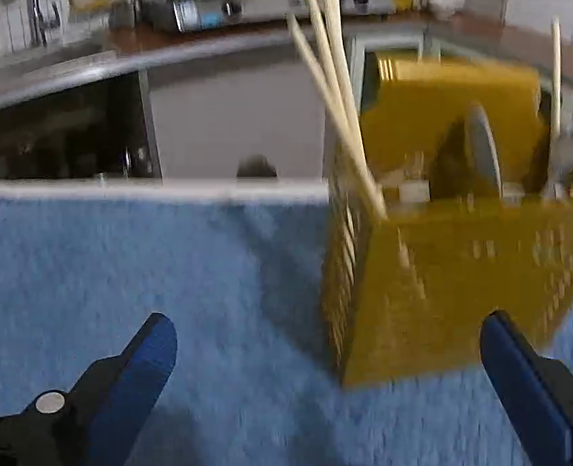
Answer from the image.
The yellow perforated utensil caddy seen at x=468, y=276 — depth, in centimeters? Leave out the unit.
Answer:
17.9
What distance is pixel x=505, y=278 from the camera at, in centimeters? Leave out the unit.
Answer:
18.4
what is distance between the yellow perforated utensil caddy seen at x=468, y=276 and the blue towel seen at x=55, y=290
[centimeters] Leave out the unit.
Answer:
28.6
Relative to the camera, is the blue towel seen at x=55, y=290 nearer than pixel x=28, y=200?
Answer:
Yep
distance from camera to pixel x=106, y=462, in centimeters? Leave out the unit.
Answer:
7.2
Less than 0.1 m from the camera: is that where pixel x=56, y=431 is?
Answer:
Yep
